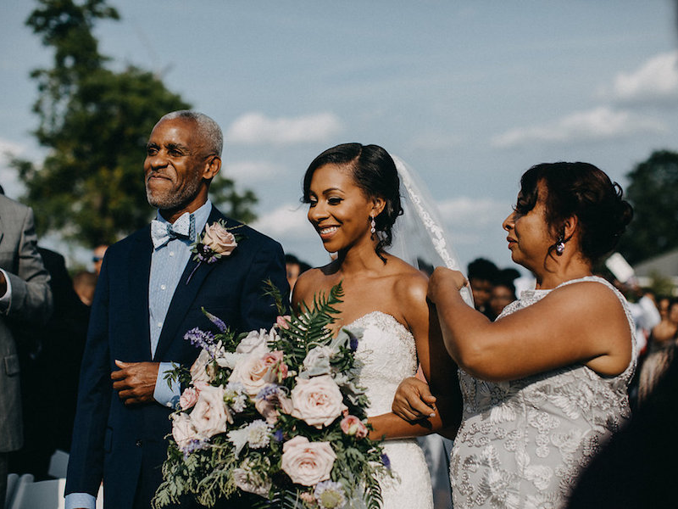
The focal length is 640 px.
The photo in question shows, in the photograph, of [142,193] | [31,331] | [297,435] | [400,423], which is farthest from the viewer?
[142,193]

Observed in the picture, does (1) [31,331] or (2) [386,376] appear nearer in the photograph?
(2) [386,376]

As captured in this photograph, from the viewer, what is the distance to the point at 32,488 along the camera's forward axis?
162 inches

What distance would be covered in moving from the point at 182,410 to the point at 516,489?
4.64ft

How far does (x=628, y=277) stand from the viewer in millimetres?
13327

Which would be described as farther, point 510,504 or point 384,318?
point 384,318

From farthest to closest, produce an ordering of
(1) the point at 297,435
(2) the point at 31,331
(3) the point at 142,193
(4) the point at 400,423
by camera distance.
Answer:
1. (3) the point at 142,193
2. (2) the point at 31,331
3. (4) the point at 400,423
4. (1) the point at 297,435

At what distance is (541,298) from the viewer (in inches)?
99.8

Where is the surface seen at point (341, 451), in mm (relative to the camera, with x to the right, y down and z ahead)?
(8, 736, 2395)

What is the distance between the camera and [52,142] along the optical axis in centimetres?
3137

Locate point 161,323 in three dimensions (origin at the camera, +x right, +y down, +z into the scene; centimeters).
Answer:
(-92, 36, 333)

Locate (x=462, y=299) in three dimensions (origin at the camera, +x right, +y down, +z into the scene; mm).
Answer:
(518, 187, 2689)

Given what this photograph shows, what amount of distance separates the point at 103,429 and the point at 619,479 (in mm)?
2902

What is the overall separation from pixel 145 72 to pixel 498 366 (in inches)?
1409

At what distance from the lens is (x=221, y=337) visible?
2.72 m

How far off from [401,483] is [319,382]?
1084 mm

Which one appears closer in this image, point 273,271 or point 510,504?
point 510,504

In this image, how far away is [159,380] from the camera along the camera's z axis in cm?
310

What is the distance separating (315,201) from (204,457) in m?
1.48

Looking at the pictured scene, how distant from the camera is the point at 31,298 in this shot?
4008mm

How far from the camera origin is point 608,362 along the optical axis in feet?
7.90

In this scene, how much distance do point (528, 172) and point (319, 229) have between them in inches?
45.4

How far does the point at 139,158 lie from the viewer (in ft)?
103
